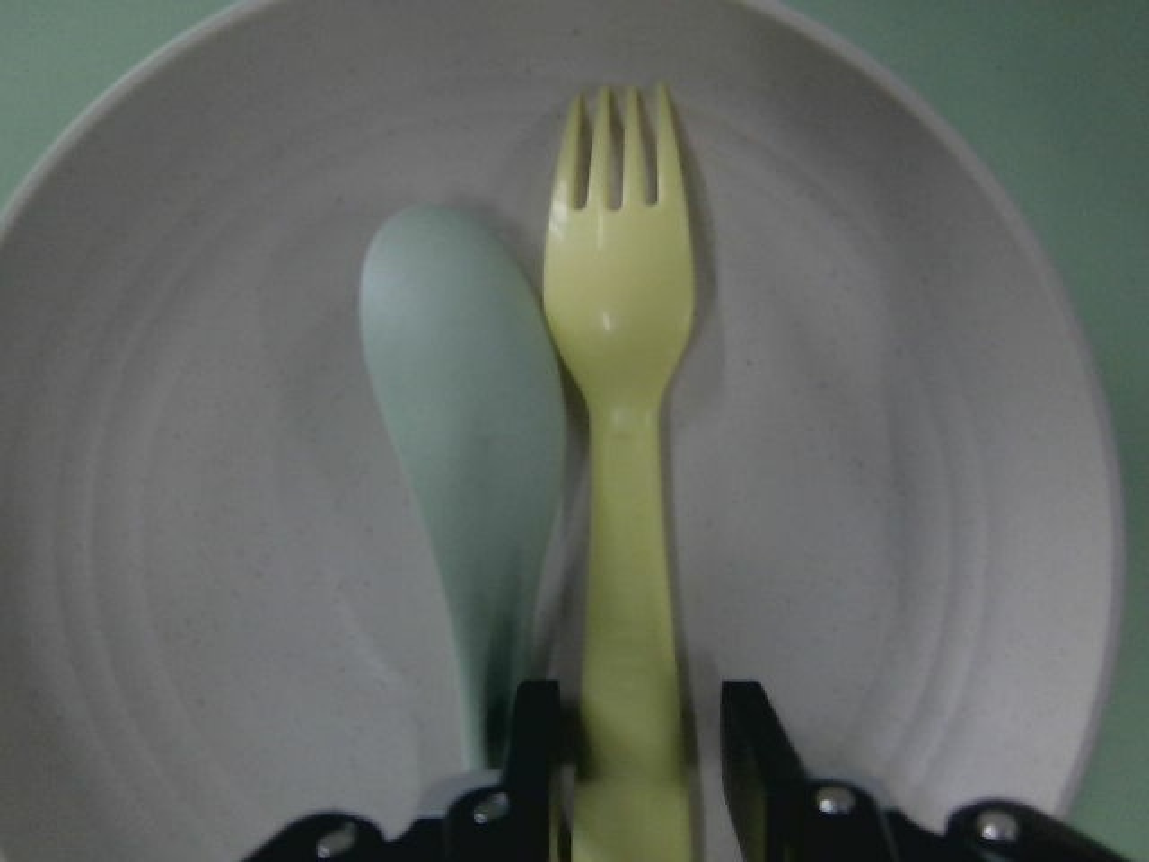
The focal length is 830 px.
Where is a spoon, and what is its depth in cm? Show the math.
Location: (456, 342)
Edge pixels: (421, 205), (530, 638)
Apparent size = sqrt((530 - 421)**2 + (638 - 205)**2) = 447 px
Actual size ~ 8.4 cm
Depth = focal length * actual size / apparent size = 830 * 8.4 / 447 = 15.6 cm
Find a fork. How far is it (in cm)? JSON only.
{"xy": [620, 261], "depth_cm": 14.8}
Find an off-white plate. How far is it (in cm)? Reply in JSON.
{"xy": [225, 636], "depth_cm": 15.9}
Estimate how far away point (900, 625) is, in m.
0.159
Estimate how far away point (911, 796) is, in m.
0.158
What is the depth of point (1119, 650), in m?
0.158
